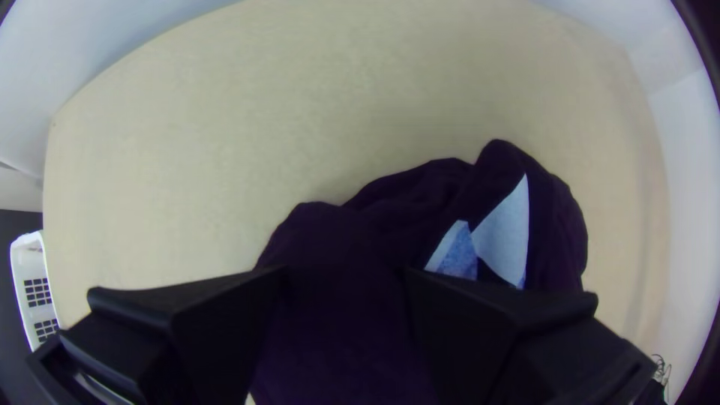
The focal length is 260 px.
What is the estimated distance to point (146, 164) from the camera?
20.3cm

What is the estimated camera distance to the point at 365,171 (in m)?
0.198

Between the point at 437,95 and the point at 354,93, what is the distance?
0.242 feet

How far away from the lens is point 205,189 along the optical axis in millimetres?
200

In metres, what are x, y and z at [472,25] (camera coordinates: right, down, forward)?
(0.145, -0.203, 0.208)

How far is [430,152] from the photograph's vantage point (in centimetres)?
19.9

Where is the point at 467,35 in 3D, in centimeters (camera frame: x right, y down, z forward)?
(13.4, -18.3, 20.7)

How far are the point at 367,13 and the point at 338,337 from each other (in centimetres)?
28.1

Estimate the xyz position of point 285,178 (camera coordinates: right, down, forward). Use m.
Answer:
(-0.044, -0.022, 0.199)

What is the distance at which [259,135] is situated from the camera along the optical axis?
0.663 ft

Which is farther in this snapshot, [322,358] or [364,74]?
[364,74]

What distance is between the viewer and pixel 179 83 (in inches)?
8.22

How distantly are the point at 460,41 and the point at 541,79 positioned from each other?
10.9 centimetres

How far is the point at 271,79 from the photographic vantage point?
0.206 meters

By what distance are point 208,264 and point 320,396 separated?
0.472 ft

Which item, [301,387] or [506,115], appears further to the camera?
[506,115]

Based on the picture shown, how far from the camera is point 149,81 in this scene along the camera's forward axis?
8.31 inches

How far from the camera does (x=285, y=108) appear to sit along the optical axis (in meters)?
0.203

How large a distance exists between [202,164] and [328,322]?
17.1 cm

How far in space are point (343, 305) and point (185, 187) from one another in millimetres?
176

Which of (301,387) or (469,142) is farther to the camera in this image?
(469,142)
